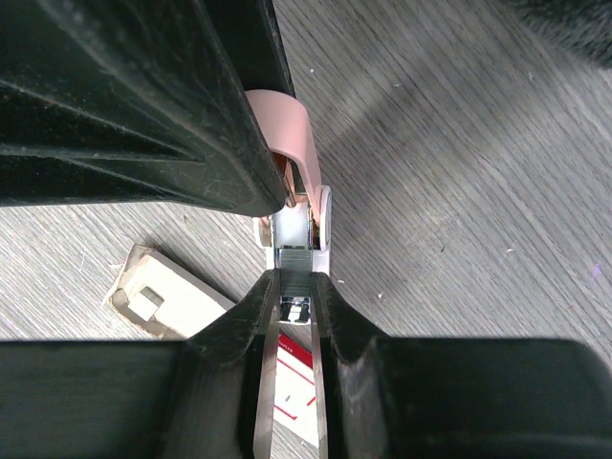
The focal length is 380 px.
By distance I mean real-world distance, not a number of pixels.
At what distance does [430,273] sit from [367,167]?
5.3 centimetres

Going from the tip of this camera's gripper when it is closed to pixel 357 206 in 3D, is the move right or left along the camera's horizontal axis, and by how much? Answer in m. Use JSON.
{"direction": "right", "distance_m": 0.026}

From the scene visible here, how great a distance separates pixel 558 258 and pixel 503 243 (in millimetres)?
22

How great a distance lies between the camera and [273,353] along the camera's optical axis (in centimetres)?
10.9

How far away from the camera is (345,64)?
0.141m

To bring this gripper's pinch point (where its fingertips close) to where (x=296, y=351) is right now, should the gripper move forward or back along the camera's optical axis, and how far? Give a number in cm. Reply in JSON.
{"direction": "forward", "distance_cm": 3.0}

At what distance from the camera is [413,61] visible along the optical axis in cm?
13.6

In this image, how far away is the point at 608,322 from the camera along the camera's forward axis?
6.07 inches

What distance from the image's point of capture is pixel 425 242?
0.157 metres

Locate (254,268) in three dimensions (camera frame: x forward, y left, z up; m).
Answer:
(0.176, 0.022, -0.016)

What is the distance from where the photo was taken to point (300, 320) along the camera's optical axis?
15.6 centimetres

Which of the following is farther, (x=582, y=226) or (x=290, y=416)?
(x=290, y=416)

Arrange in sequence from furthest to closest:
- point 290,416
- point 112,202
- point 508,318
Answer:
point 290,416 → point 508,318 → point 112,202

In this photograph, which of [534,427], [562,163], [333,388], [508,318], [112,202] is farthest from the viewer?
[508,318]

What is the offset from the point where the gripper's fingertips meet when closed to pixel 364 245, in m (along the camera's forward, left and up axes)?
(0.013, -0.030, 0.013)

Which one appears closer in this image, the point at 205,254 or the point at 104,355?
the point at 104,355

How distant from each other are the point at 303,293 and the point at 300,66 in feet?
0.287

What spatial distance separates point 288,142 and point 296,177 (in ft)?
0.100

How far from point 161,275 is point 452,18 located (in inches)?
6.38

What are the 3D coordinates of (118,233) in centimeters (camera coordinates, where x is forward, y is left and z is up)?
(18.4, 9.0, 0.0)

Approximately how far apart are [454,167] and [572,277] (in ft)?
0.219

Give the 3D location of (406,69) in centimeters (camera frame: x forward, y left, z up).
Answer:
(13.7, -3.9, 6.1)

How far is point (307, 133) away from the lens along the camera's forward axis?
9.5 cm

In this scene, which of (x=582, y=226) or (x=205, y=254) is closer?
(x=582, y=226)

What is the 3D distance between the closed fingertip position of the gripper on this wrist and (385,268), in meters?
0.042

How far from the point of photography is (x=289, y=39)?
0.463 ft

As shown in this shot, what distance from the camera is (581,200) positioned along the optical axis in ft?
0.462
